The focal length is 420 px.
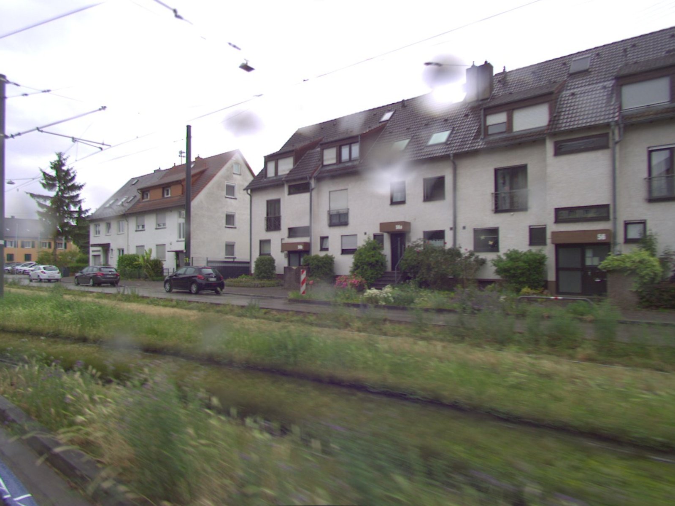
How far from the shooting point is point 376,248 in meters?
23.0

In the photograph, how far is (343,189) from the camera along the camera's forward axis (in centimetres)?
2564

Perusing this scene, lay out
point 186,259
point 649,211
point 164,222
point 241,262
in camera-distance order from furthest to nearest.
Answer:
point 164,222, point 241,262, point 186,259, point 649,211

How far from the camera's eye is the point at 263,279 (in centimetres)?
2748

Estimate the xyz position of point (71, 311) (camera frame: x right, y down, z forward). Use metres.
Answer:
(-6.10, 1.30, 9.42)

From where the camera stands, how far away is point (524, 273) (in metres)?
17.9

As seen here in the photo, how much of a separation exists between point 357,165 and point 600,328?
62.6 ft

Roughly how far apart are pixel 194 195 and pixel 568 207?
2846 cm

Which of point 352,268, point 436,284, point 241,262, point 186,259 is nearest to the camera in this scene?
point 436,284

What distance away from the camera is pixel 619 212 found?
16.9 meters

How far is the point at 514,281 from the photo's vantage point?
59.9 ft

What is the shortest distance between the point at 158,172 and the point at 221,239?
17078 millimetres

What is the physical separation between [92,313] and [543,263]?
16572 millimetres

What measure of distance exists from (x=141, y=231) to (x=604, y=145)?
1489 inches

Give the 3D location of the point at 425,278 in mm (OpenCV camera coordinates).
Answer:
(4144, 1170, 19980)

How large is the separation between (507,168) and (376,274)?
26.7ft

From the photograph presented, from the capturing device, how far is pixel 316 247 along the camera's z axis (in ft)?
87.4

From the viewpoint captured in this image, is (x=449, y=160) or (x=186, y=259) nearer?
(x=449, y=160)

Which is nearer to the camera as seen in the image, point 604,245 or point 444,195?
point 604,245

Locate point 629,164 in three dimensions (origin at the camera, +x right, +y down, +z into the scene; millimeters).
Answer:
(11488, -3382, 17043)

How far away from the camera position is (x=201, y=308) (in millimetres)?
13335

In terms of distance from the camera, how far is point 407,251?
66.8 feet

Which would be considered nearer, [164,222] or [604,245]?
[604,245]
